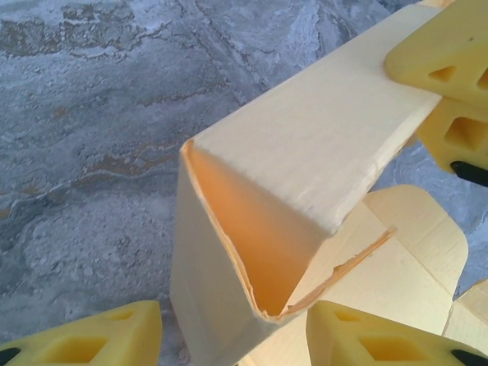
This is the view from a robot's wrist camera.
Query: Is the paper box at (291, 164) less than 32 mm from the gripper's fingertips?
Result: no
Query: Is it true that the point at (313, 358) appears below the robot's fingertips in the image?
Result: yes
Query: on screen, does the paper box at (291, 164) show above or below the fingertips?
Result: above
